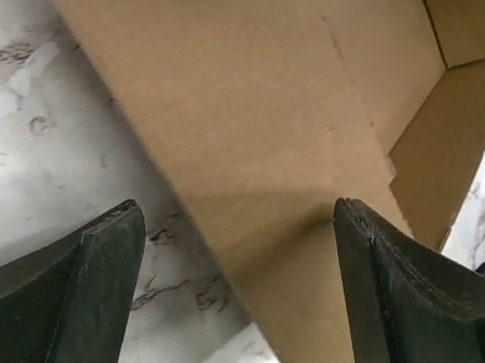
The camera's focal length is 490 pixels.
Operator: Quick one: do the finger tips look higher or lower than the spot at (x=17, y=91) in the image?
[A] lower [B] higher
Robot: [A]
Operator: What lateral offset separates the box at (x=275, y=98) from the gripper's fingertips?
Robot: Right: 1.1 centimetres
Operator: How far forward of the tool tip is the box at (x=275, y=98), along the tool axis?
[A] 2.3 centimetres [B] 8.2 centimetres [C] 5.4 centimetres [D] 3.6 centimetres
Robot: [A]
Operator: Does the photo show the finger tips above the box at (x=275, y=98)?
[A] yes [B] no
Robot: [B]
